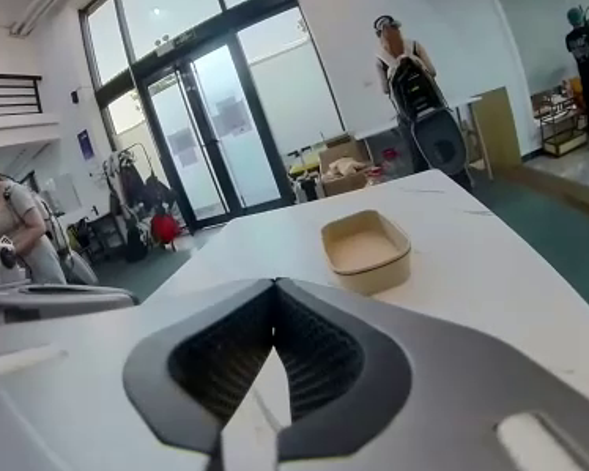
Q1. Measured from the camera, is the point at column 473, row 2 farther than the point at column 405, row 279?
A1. Yep

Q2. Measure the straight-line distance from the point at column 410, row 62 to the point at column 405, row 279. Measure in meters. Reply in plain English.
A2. About 1.59 m apart.

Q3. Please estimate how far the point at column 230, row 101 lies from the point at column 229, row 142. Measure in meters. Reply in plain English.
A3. That's roughly 0.54 m.

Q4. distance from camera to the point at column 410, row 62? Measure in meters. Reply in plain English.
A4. It's about 1.21 m away.

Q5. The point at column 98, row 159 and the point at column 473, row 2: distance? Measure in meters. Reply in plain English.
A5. It's about 5.48 m.

